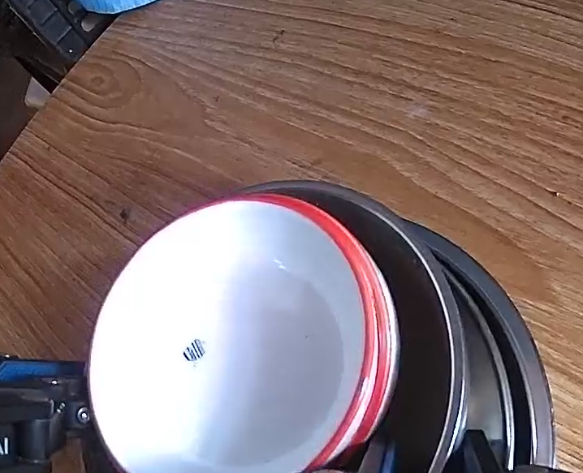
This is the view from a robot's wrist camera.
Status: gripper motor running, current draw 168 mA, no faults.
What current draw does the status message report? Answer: 168 mA
distance camera the spot at pixel x=402, y=179
Report lengths in centimetres. Use a full sentence. Answer: The camera is separated from the spot at pixel x=402, y=179 by 24.6 centimeters.
Can you tell me whether the spot at pixel x=13, y=208 or the white bowl seen at x=237, y=354 is closer to the camera? Use a full sentence. Answer: Comparing the spot at pixel x=13, y=208 with the white bowl seen at x=237, y=354, the nearer to the camera is the white bowl seen at x=237, y=354.
What is the range offset of the spot at pixel x=529, y=195 behind the dark plate seen at x=529, y=371? Report lengths in centimetres. Use a full sentence. Answer: The front-to-back separation from the dark plate seen at x=529, y=371 back to the spot at pixel x=529, y=195 is 6.5 centimeters.
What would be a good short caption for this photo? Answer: Red-rimmed white bowls stacked on dark dishes
The spot at pixel x=309, y=427: more than 6 centimeters from the lens or not? Yes or no? Answer: Yes.
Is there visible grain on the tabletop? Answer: Yes, it is
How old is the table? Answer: Can't tell from the photo
